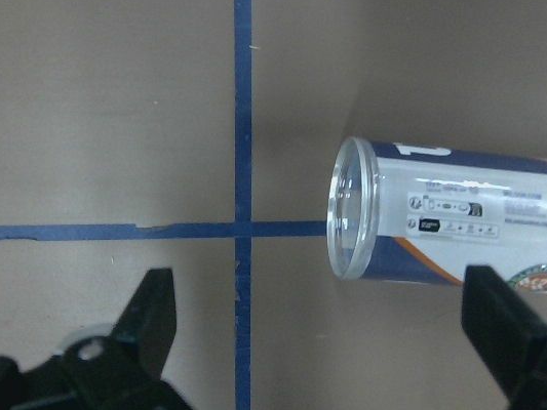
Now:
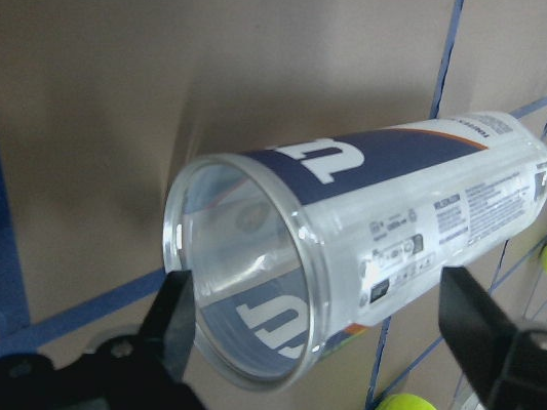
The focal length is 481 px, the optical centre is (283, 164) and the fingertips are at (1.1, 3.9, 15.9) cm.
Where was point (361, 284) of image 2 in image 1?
[409, 212]
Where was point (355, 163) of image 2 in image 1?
[438, 153]
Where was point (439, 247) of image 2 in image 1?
[505, 224]
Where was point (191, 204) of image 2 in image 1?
[349, 174]
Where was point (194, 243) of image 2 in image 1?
[349, 198]
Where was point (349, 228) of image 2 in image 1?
[407, 176]
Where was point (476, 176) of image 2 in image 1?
out of view
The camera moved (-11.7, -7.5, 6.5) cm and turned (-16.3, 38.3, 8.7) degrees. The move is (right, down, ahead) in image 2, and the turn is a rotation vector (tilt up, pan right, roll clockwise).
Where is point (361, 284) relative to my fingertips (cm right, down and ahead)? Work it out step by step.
Match in image 1: (409, 212)
Lens distortion: small
Corrected for the turn = (409, 212) rotated by (16.3, -38.3, -8.7) degrees = (66, 73)
Shift in x = 66 - 361 = -295 px
Pixels from centre = 66 - 283 = -217 px
Depth = (focal length × move right - pixels from centre × move ahead) / shift = (481 × (-11.7) - (-217) × 6.5) / (-295) = (-5627.7 - (-1410.5)) / (-295) = -4217.2 / (-295) = 14.3 cm
Right of the camera = (x - centre x) × depth / focal length = (361 - 283) × 14.3 / 481 = 2.3 cm
Down from the camera = (y - centre y) × depth / focal length = (284 - 164) × 14.3 / 481 = 3.6 cm
From the fingertips = (right, down, depth) - fingertips = (2.3, 3.6, 14.3) - (1.1, 3.9, 15.9) = (1.2, -0.3, -1.6) cm
Between the fingers? yes
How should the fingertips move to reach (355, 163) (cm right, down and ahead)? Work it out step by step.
Match in image 1: (438, 153)
Lens distortion: small
Corrected for the turn = (438, 153) rotated by (16.3, -38.3, -8.7) degrees = (86, 6)
Shift in x = 86 - 355 = -269 px
Pixels from centre = 86 - 283 = -197 px
Depth = (focal length × move right - pixels from centre × move ahead) / shift = (481 × (-11.7) - (-197) × 6.5) / (-269) = (-5627.7 - (-1280.5)) / (-269) = -4347.2 / (-269) = 16.2 cm
Right of the camera = (x - centre x) × depth / focal length = (355 - 283) × 16.2 / 481 = 2.4 cm
Down from the camera = (y - centre y) × depth / focal length = (163 - 164) × 16.2 / 481 = 0.0 cm
From the fingertips = (right, down, depth) - fingertips = (2.4, 0.0, 16.2) - (1.1, 3.9, 15.9) = (1.3, -3.9, 0.3) cm
Between the fingers? no
